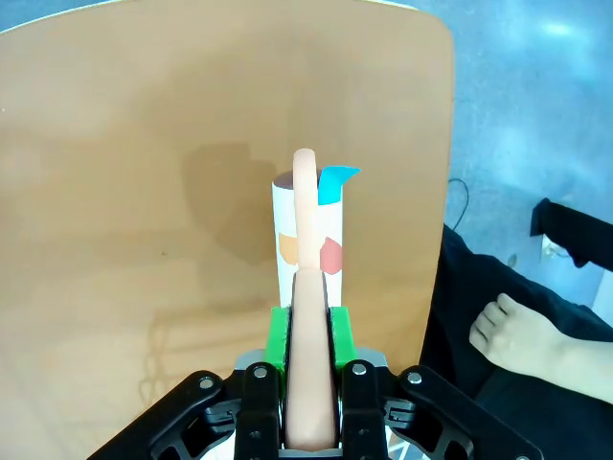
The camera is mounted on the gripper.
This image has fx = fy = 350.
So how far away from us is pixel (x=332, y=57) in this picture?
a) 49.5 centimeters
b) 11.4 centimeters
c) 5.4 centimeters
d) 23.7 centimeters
d)
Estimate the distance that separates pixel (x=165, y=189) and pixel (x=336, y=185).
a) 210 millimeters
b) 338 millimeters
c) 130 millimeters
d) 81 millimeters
c)
